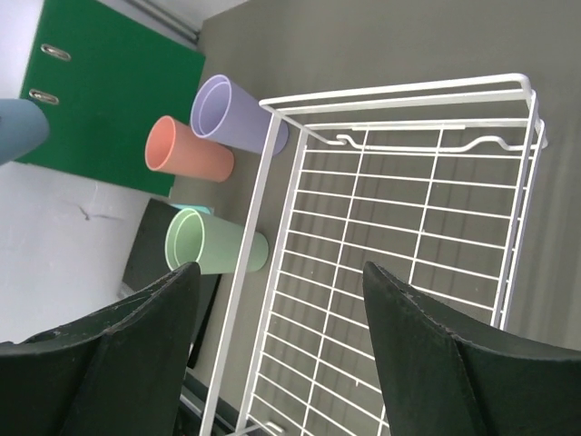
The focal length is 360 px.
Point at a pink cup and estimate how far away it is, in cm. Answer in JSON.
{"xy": [176, 152], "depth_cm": 52.8}
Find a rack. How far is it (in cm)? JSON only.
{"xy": [420, 193], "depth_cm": 39.3}
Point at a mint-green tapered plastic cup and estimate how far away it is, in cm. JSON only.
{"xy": [206, 240], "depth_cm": 43.3}
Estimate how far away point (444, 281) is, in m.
0.361
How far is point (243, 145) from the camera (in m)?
0.513
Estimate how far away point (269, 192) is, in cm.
55.5
